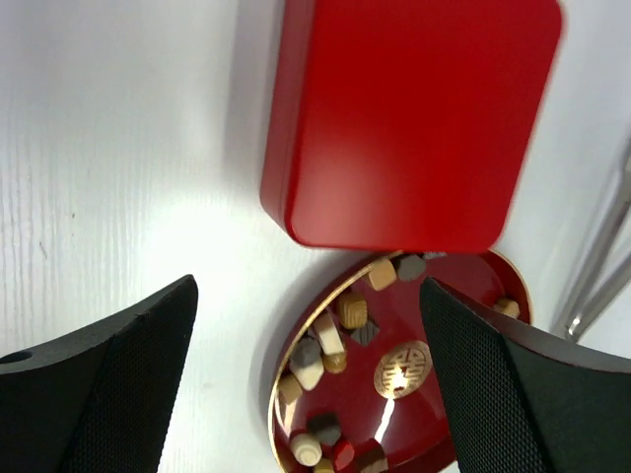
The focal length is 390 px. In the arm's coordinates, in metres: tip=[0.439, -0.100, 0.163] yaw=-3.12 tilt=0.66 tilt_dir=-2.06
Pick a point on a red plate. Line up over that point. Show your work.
Red plate: pixel (408, 424)
Going straight down, the gripper lands at: (236, 203)
Offset right in the picture ~ 0.177 m
Offset up in the picture ~ -0.269 m
Picture right, in the arm's axes = (cos(yaw), sin(yaw)) = (cos(-3.12), sin(-3.12)) = (-1.000, -0.022)
Picture up, in the arm's axes = (-sin(yaw), cos(yaw)) = (0.022, -1.000)
Move = offset right * picture right + offset up * picture up = 0.177 * (-1.000, -0.022) + (-0.269) * (0.022, -1.000) = (-0.183, 0.265) m
New position = tip + move = (0.439, -0.100) + (-0.183, 0.265) = (0.256, 0.165) m
Distance to move = sqrt((-0.183)**2 + 0.265**2) = 0.322 m
Lined up to begin with (within 0.02 m)? 0.322 >= 0.02, so no
